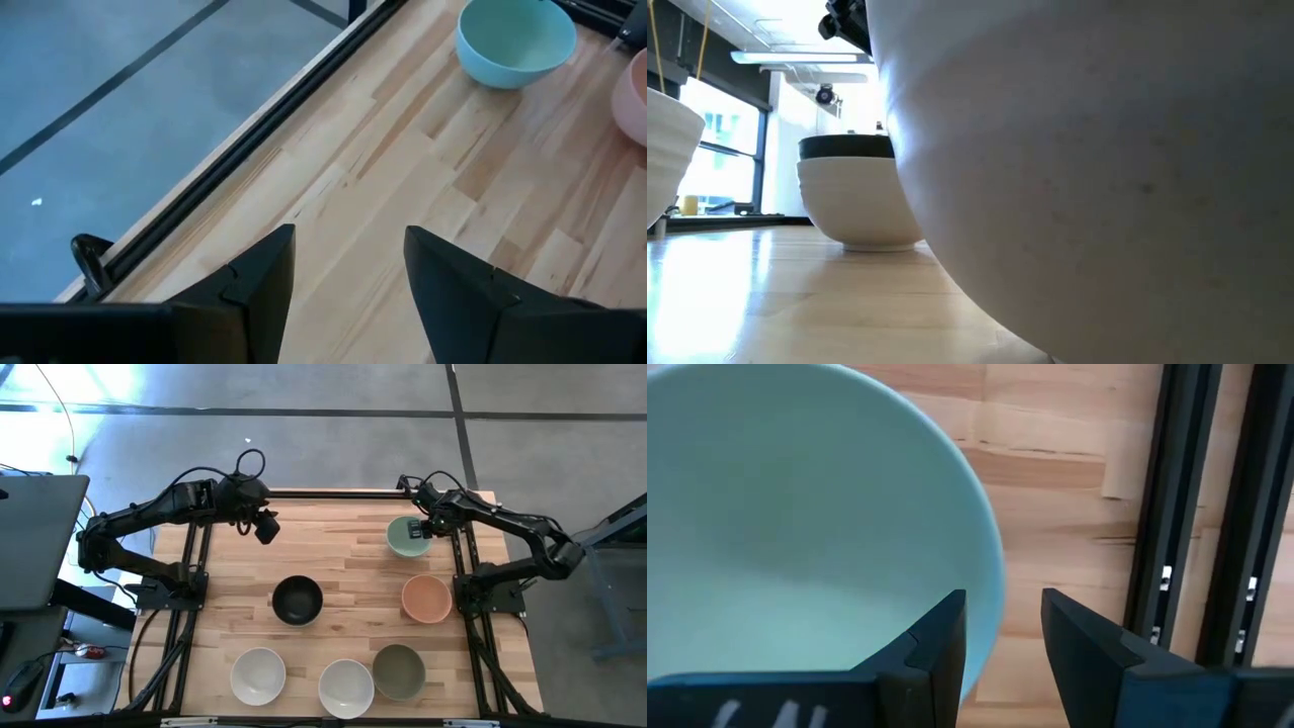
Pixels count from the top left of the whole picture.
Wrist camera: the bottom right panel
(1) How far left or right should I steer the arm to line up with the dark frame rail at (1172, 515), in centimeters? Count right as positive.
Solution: +10.2
